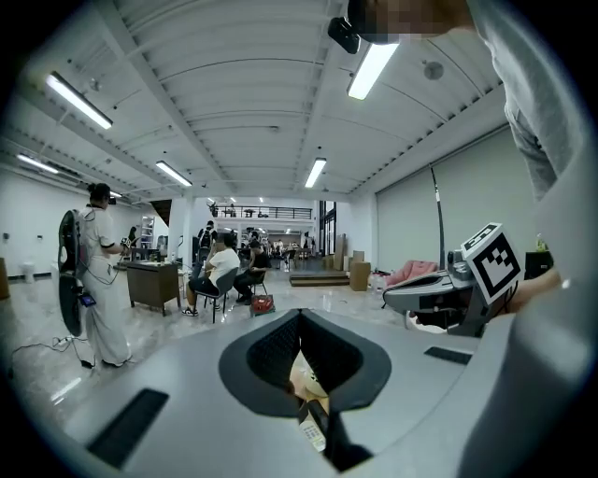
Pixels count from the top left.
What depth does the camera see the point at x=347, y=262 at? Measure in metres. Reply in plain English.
Looking through the camera, the point at x=347, y=262 is about 4.479 m away.
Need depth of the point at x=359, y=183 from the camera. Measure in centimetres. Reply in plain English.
The point at x=359, y=183 appears at a camera distance of 364.4 cm.
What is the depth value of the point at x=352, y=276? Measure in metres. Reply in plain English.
The z-distance from the camera to the point at x=352, y=276 is 3.497 m.
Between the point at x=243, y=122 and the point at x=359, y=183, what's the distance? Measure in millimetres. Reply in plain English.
Measured point to point, the point at x=243, y=122 and the point at x=359, y=183 are 3234 mm apart.
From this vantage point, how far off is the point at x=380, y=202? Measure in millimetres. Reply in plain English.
The camera is separated from the point at x=380, y=202 by 3363 mm.
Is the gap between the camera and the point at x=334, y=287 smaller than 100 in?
No
